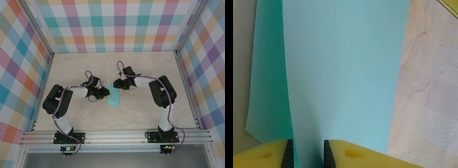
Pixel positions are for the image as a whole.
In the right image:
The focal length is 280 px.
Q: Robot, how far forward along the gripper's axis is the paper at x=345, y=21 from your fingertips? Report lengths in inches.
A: Roughly 1.3 inches
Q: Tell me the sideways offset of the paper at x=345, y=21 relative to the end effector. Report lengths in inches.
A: 0.6 inches to the right
